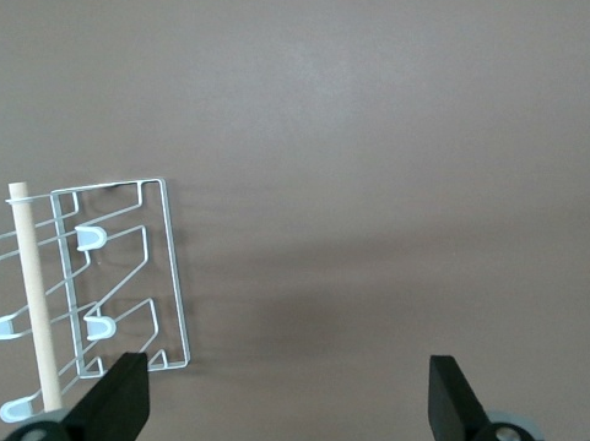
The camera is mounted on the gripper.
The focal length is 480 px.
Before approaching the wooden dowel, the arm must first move 0.24 meters to the left and 0.04 meters up.
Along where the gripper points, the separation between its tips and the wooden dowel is 0.22 meters.
